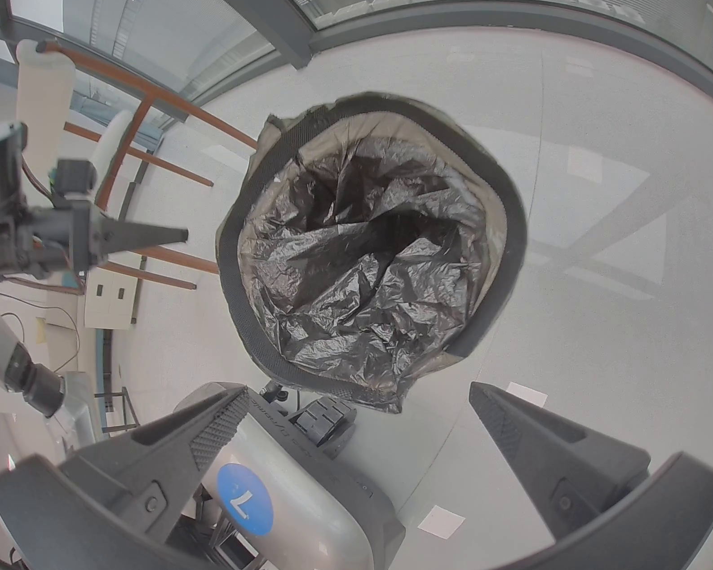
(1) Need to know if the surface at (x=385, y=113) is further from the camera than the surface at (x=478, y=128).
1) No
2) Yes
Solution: 1)
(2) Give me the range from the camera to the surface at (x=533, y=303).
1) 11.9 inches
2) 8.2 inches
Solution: 1)
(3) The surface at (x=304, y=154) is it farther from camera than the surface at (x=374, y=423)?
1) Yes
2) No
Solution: 2)
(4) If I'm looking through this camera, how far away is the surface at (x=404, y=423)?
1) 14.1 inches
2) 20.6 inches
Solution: 1)
